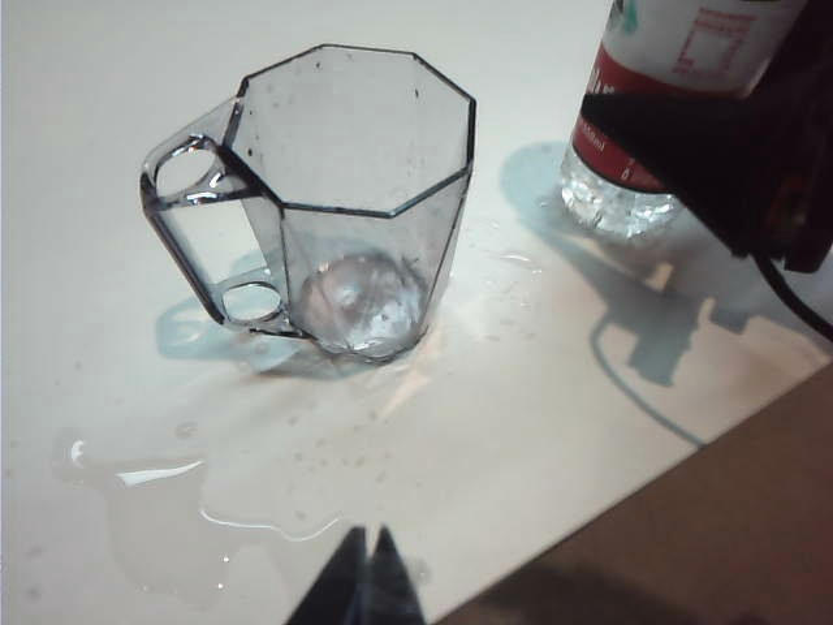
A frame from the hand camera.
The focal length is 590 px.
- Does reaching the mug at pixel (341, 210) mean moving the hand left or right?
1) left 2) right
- 1
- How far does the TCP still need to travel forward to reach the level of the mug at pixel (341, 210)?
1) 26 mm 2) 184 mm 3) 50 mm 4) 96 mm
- 4
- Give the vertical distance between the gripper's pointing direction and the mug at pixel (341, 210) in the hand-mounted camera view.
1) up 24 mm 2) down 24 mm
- 1
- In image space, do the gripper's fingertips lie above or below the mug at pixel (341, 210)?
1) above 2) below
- 2
